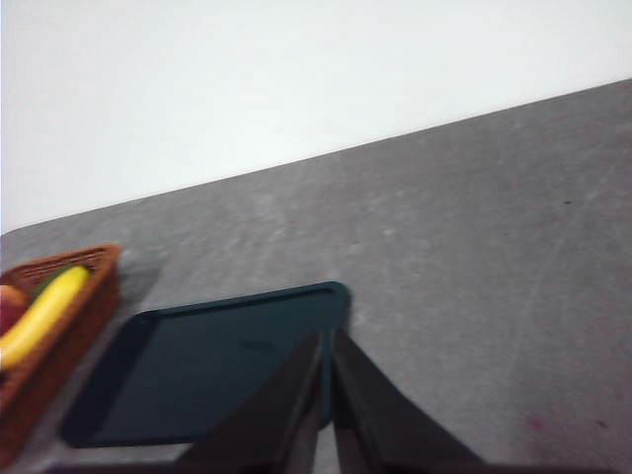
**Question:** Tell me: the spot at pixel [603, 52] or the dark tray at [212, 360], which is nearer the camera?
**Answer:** dark tray at [212, 360]

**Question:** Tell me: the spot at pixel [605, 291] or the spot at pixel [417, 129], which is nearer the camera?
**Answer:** spot at pixel [605, 291]

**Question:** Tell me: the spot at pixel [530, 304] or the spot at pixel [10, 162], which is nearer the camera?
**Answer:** spot at pixel [530, 304]

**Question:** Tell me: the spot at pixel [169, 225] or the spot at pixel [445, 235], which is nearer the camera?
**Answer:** spot at pixel [445, 235]

